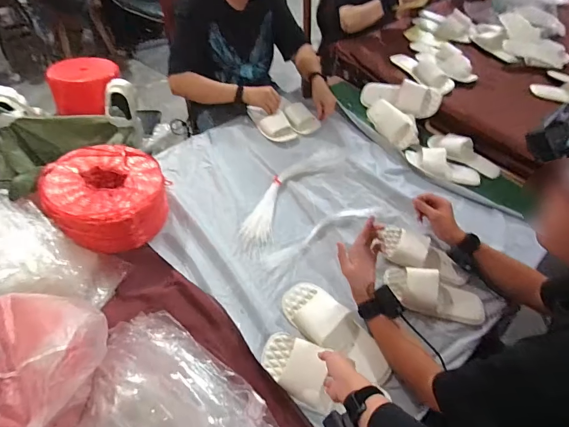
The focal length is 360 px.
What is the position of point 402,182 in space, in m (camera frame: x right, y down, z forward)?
(0.345, -0.091, 1.055)

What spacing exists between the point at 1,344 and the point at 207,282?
0.383 meters

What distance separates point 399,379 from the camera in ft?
2.430

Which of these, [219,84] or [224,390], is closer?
[224,390]

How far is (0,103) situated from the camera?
1100 millimetres

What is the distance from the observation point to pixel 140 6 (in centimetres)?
215.0

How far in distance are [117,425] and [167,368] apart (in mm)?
118

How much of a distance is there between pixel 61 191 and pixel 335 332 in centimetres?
69.0

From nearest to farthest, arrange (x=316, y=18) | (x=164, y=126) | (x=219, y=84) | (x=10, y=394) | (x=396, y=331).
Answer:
(x=10, y=394)
(x=396, y=331)
(x=219, y=84)
(x=164, y=126)
(x=316, y=18)

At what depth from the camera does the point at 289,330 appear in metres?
0.768

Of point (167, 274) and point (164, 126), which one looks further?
point (164, 126)

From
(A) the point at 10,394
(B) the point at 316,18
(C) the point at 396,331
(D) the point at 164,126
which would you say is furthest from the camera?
(B) the point at 316,18

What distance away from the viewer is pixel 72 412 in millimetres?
641

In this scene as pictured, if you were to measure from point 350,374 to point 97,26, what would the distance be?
7.668 feet

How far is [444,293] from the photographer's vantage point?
831 millimetres

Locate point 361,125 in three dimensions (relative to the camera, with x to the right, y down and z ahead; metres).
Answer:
(0.249, -0.287, 1.162)

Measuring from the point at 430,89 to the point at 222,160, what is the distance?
0.682m

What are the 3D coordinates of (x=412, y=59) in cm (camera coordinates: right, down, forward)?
(43.4, -52.4, 121.7)

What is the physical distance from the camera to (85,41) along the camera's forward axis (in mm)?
2076

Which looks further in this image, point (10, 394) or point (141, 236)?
point (141, 236)

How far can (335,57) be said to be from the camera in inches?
51.86

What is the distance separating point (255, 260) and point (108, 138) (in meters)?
0.680

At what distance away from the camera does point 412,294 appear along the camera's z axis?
0.828 metres
